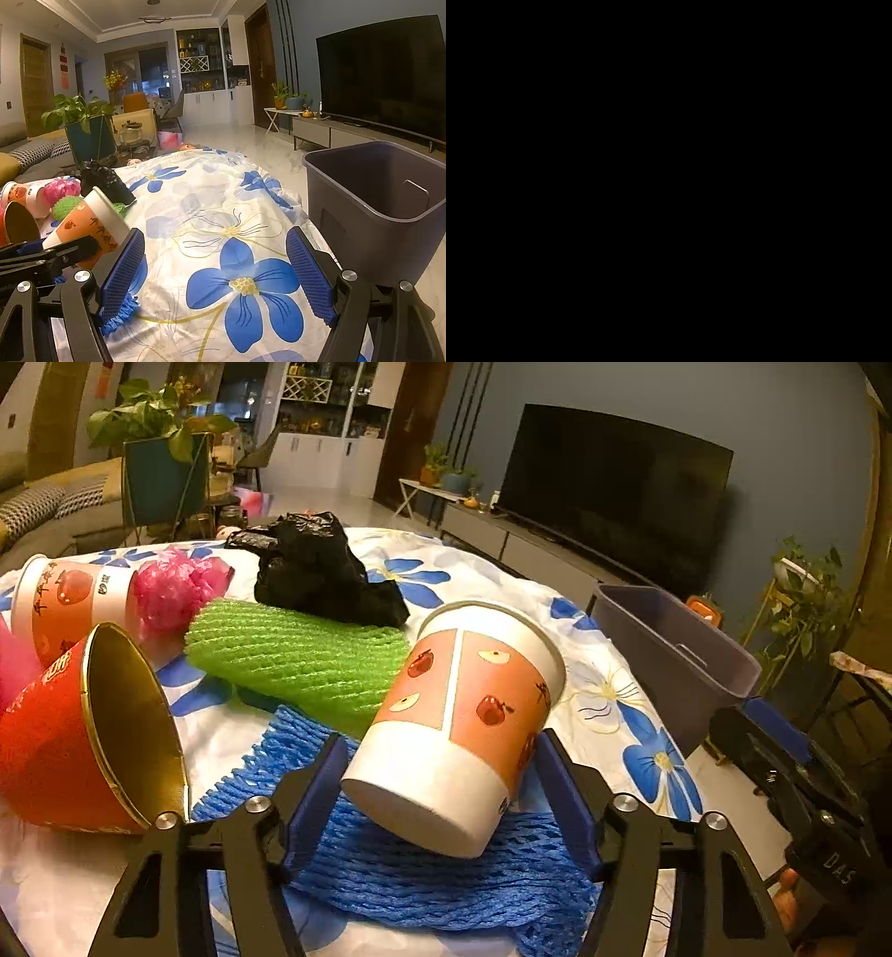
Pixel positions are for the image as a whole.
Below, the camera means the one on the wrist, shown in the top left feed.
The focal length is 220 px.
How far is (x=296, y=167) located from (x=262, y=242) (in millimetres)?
1870

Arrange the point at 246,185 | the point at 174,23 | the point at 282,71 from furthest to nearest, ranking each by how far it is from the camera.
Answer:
1. the point at 174,23
2. the point at 282,71
3. the point at 246,185

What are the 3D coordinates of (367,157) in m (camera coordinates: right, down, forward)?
(0.287, -0.046, 0.369)

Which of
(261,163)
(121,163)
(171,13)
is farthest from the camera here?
(171,13)

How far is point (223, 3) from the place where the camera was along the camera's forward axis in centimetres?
336.2

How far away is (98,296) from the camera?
6.4 centimetres

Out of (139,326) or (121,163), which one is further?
(121,163)

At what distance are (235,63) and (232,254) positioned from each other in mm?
4760

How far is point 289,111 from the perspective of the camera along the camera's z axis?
251.5 cm

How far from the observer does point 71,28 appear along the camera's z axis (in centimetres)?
251.6

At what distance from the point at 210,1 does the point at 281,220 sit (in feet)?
15.133

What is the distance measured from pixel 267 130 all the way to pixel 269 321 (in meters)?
3.547

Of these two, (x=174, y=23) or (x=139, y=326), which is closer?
(x=139, y=326)

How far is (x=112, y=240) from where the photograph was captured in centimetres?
16.9

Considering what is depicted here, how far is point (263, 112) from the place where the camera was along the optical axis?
4078 mm

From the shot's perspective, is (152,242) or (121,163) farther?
(121,163)

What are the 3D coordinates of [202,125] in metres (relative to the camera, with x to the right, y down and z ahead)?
(-0.465, -1.280, 4.928)

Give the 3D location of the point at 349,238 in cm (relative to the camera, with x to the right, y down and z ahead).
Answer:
(15.0, 6.8, 22.3)

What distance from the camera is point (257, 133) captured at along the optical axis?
11.478ft

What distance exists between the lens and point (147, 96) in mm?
3298

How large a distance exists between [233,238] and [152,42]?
5.398 meters

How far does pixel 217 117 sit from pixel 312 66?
2993 millimetres

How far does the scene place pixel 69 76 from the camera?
3.178 metres
